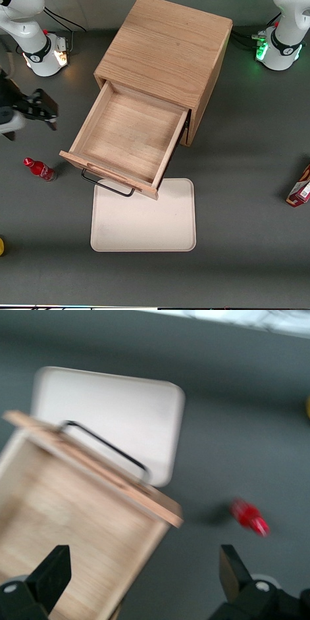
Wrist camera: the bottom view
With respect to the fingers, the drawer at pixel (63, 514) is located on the left.
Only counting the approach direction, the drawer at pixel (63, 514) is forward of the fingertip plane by 10.3 in.
